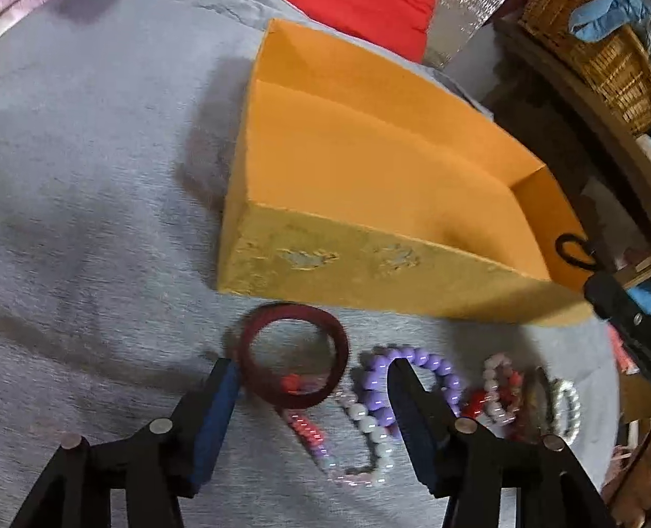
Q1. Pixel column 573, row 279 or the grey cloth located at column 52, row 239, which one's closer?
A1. the grey cloth located at column 52, row 239

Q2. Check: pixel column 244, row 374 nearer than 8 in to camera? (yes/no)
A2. yes

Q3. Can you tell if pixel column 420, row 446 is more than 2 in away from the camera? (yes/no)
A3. yes

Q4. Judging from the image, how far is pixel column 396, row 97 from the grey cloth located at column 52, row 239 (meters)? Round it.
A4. 0.27 m

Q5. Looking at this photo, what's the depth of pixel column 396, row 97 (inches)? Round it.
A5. 10 in

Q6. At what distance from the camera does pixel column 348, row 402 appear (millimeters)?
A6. 129 mm

